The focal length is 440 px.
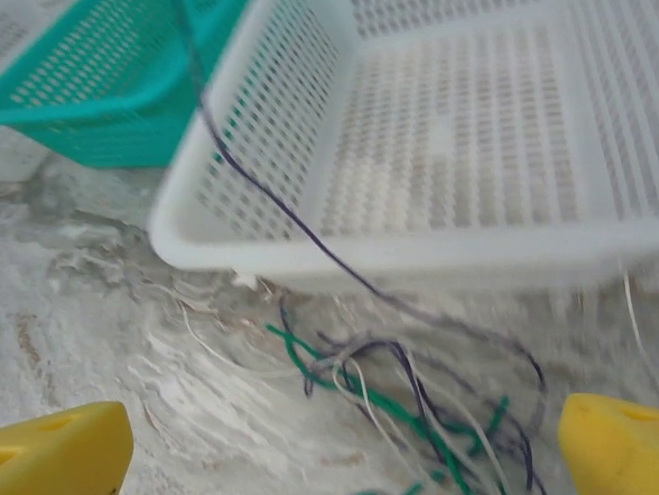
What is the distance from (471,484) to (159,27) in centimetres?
62.9

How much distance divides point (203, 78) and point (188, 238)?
18.3 centimetres

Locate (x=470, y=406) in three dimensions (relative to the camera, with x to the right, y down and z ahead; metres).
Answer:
(0.073, 0.083, 0.224)

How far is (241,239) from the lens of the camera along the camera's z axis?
26.6 cm

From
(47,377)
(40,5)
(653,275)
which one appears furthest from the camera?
(40,5)

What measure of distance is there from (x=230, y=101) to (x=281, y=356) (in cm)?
16.6

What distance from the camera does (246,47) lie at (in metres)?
0.305

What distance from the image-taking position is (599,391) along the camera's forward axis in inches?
8.16

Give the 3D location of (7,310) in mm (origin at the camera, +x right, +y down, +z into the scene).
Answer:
(-294, 57, 401)

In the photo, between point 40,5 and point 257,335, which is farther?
point 40,5

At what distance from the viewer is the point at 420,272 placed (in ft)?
0.534

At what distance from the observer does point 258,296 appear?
0.312m

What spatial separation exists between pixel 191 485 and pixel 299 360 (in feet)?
0.305

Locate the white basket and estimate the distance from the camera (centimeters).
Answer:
[518,253], 14.9 centimeters

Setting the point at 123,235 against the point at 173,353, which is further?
the point at 123,235

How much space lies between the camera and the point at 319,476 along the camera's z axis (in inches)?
9.03

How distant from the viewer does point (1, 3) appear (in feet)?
2.187

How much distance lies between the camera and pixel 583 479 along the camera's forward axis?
8.5 cm
